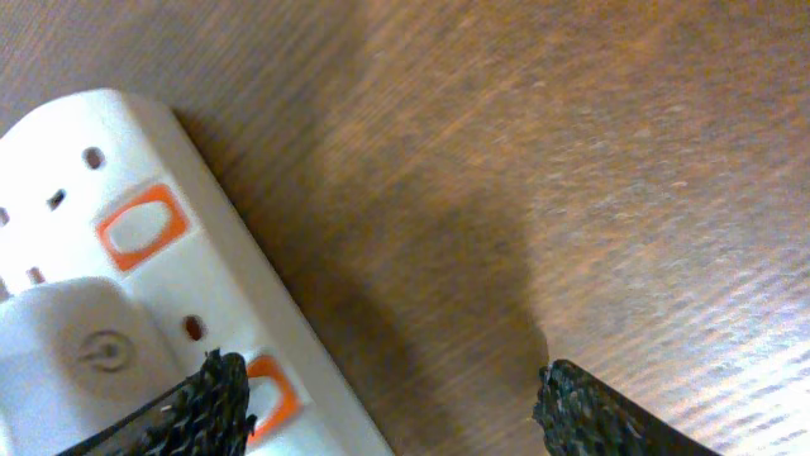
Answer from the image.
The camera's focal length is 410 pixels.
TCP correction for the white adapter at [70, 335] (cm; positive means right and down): (-6.9, -1.5)
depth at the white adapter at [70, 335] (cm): 8.5
